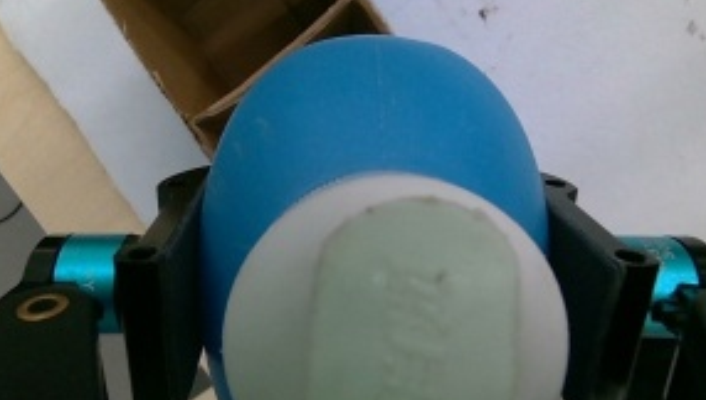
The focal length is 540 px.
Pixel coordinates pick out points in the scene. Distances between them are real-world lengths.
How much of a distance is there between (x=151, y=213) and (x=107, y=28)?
0.487 ft

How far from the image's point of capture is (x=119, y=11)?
0.244 meters

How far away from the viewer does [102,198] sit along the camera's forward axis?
1.423 feet

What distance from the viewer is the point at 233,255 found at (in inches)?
3.32

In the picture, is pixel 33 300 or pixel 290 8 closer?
pixel 33 300

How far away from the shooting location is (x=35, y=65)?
16.01 inches

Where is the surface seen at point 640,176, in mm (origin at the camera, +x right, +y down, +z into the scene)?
(210, -17, 408)

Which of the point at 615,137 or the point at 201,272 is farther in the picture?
the point at 615,137

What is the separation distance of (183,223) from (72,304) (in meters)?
0.023

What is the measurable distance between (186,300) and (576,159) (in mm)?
377

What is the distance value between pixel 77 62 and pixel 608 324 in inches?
16.96

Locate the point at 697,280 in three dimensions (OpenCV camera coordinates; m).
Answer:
(0.053, 0.012, 0.087)

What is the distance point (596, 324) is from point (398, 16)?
13.66 inches

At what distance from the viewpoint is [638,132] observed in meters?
0.403

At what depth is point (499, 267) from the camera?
2.36 inches

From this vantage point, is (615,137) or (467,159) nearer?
(467,159)

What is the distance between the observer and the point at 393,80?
9.0 cm

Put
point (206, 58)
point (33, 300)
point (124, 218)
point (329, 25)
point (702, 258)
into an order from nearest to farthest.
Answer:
point (33, 300) < point (702, 258) < point (329, 25) < point (206, 58) < point (124, 218)

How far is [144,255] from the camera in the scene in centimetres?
7.8

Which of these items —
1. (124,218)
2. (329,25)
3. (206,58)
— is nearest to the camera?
(329,25)

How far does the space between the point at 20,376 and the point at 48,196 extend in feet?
1.440

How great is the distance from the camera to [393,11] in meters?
0.393

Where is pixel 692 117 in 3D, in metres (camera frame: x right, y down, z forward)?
(0.243, -0.060, 0.401)
